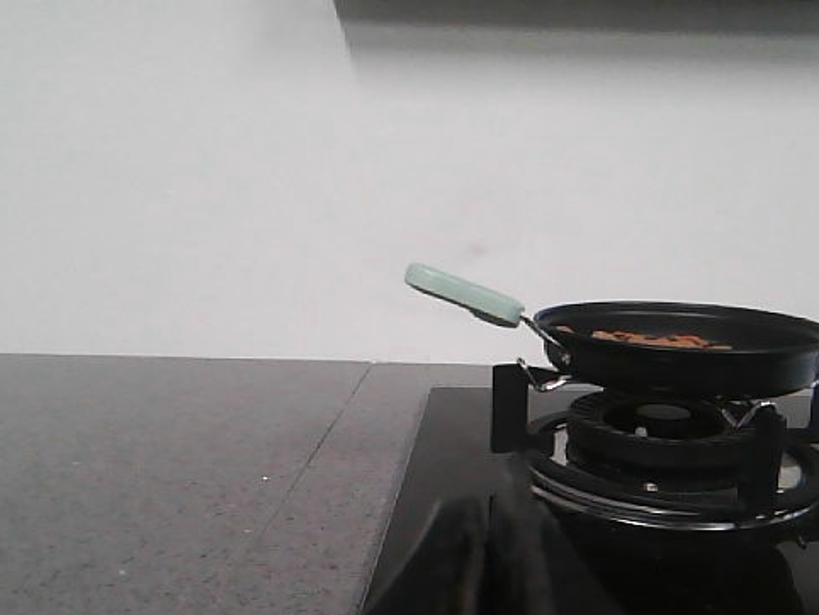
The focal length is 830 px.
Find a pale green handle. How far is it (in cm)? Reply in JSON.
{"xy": [488, 304], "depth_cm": 42.1}
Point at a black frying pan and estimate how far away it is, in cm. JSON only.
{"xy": [763, 352], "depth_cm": 39.9}
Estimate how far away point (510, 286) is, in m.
0.74
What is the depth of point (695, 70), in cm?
69.2
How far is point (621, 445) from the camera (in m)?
0.44
